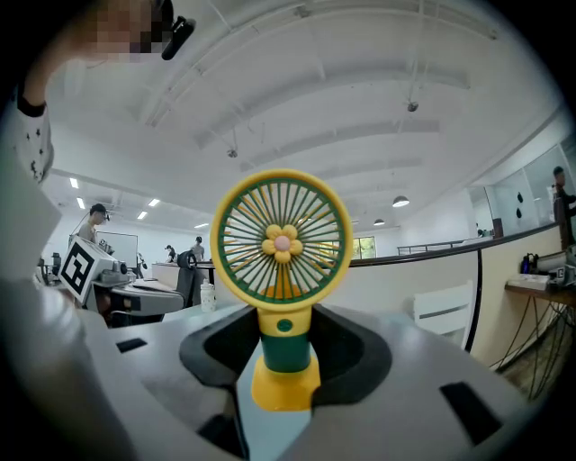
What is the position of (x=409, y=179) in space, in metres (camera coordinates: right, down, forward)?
(4.495, -2.015, 3.804)

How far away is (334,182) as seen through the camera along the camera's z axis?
14.333 feet

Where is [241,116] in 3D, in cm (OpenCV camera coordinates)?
(-84.2, -213.1, 192.9)

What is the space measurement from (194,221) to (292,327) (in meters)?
7.283

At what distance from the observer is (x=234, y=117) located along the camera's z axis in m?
1.928

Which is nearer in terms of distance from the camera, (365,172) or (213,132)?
(213,132)

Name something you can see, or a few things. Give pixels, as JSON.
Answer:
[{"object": "fan", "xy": [283, 269]}]

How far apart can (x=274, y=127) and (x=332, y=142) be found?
4.453 ft

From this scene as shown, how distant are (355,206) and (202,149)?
237.75 inches

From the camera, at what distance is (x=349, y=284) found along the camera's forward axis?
0.612 meters

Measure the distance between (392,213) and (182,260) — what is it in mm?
6887

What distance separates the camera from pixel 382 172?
12.097 ft

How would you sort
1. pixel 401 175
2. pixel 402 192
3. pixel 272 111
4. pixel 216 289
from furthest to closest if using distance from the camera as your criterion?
pixel 402 192, pixel 401 175, pixel 272 111, pixel 216 289

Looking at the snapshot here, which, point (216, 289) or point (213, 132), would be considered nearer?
point (216, 289)

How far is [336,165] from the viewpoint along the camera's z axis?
3.737 meters

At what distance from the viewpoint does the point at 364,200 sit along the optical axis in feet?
17.415

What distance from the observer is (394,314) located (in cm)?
47.9

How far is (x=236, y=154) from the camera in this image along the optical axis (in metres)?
2.060
